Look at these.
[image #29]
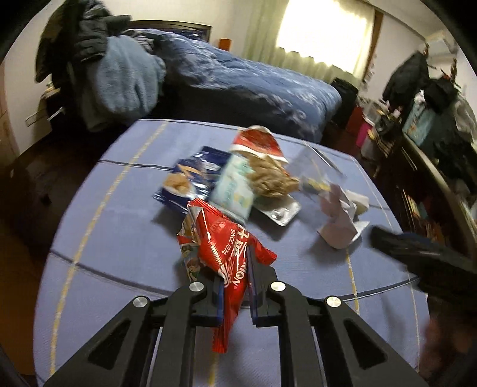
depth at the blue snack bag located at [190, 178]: 189 mm
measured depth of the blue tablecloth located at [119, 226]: 172 mm
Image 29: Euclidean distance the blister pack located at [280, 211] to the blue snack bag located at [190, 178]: 109 mm
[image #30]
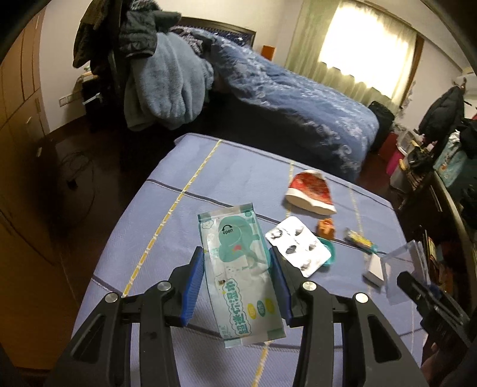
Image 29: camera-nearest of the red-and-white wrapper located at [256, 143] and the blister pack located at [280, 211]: The blister pack
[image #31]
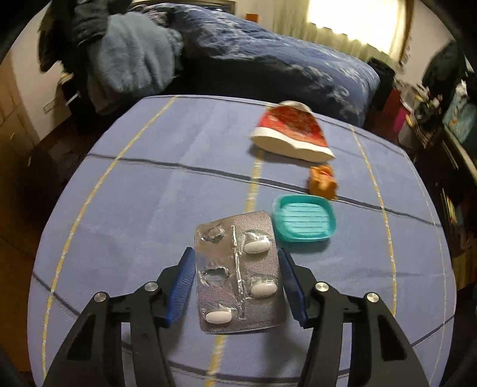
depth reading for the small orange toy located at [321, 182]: 150 mm
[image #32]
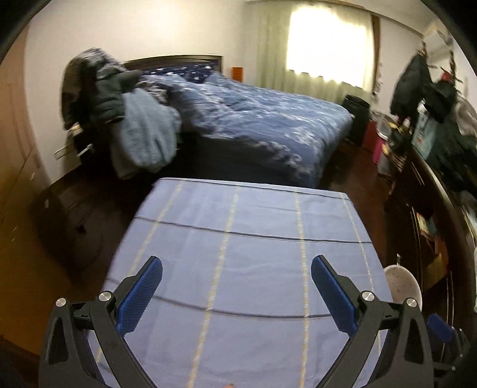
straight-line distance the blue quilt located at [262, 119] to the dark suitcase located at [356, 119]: 2234 mm
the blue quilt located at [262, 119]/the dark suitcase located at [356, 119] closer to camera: The blue quilt
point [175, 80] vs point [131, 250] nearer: Point [131, 250]
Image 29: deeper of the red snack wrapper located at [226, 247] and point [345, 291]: Point [345, 291]
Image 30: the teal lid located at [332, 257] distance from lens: 225 mm
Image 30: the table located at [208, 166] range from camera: 312 mm
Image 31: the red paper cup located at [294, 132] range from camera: 194 mm
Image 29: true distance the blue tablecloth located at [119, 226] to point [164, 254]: 63 mm
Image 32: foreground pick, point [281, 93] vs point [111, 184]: Point [111, 184]
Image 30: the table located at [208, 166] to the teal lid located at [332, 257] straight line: 246 mm
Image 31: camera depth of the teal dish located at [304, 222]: 139 mm
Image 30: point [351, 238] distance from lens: 256 mm
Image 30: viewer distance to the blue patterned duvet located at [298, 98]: 574 mm
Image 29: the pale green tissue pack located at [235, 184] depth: 192 mm
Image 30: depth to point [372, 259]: 219 mm
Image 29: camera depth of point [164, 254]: 165 mm
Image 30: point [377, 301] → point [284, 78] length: 954 mm
